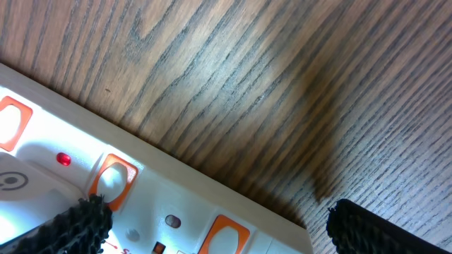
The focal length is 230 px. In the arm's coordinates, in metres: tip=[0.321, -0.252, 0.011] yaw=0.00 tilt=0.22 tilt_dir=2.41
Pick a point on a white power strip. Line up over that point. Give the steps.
White power strip: at (181, 214)
Spot straight below the gripper: (223, 209)
Gap right in the image ≈ -0.017 m
Gap up in the image ≈ -0.002 m
Image right, in the arm's axes = (cos(yaw), sin(yaw)) = (cos(0.00), sin(0.00)) = (1.000, 0.000)
Image up, in the arm's axes = (-sin(yaw), cos(yaw)) = (0.000, 1.000)
Move = gap right × image right + gap up × image up = -0.017 × (1.000, 0.000) + (-0.002) × (0.000, 1.000) = (-0.017, -0.002) m
Goal = tip + move = (0.321, -0.252) + (-0.017, -0.002) = (0.304, -0.254) m
Length of the move = √((-0.017)² + (-0.002)²) = 0.017 m
Already lined up (within 0.02 m)? 0.017 < 0.02, so yes
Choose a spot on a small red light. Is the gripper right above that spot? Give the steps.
Small red light: at (63, 158)
Spot straight below the gripper: (223, 209)
Gap right in the image ≈ -0.069 m
Gap up in the image ≈ 0.018 m
Image right, in the arm's axes = (cos(yaw), sin(yaw)) = (cos(0.00), sin(0.00)) = (1.000, 0.000)
Image up, in the arm's axes = (-sin(yaw), cos(yaw)) = (0.000, 1.000)
Move = gap right × image right + gap up × image up = -0.069 × (1.000, 0.000) + 0.018 × (0.000, 1.000) = (-0.069, 0.018) m
Goal = tip + move = (0.321, -0.252) + (-0.069, 0.018) = (0.252, -0.234) m
Length of the move = √((-0.069)² + 0.018²) = 0.071 m
Lined up (within 0.02 m)? 0.071 ≥ 0.02, so no
